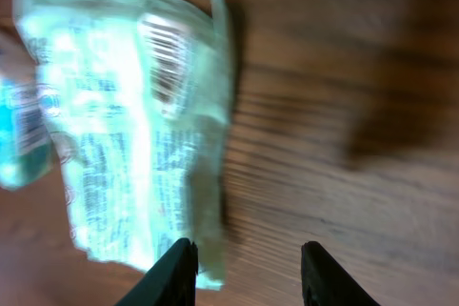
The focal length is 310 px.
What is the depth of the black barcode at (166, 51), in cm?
8.7
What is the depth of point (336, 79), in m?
0.096
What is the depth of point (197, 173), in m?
0.114
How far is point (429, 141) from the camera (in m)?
0.093
